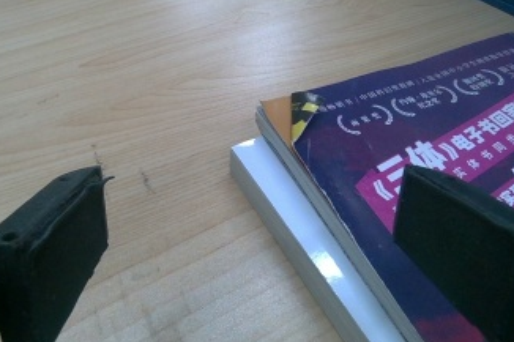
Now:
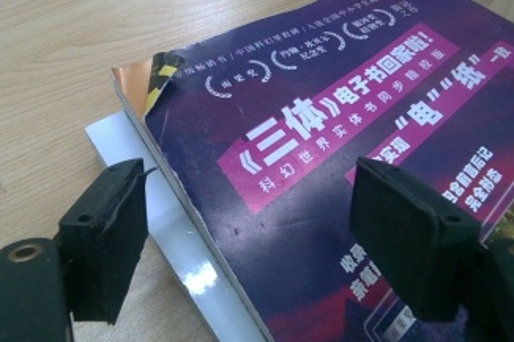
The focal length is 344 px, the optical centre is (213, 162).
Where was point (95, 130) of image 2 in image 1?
[240, 150]
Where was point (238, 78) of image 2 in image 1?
[365, 118]
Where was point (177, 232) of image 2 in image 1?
[319, 240]
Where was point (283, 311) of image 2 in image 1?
[426, 316]
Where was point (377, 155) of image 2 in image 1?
[497, 197]
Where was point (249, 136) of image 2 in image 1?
[380, 168]
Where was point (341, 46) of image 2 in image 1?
[453, 99]
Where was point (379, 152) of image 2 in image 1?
[498, 194]
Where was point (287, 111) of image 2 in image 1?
[410, 150]
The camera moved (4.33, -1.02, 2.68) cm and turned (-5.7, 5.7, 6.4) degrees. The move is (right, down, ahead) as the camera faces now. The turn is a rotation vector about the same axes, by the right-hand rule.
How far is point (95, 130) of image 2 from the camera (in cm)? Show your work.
Match in image 1: (240, 150)
Lens distortion: small
Corrected for the turn = (240, 150) rotated by (5.7, -5.7, -6.4) degrees = (202, 115)
Shift in x = 202 - 95 = 107 px
Pixels from centre = 202 - 213 = -11 px
Depth = (focal length · move right - pixels from centre · move ahead) / shift = (344 · 4.33 - (-11) · 2.68) / 107 = (1489.52 - (-29.48)) / 107 = 1519 / 107 = 14.2 cm
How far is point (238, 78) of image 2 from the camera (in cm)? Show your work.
Match in image 1: (365, 118)
Lens distortion: small
Corrected for the turn = (365, 118) rotated by (5.7, -5.7, -6.4) degrees = (321, 70)
Shift in x = 321 - 238 = 83 px
Pixels from centre = 321 - 213 = 108 px
Depth = (focal length · move right - pixels from centre · move ahead) / shift = (344 · 4.33 - 108 · 2.68) / 83 = (1489.52 - 289.44) / 83 = 1200.08 / 83 = 14.5 cm
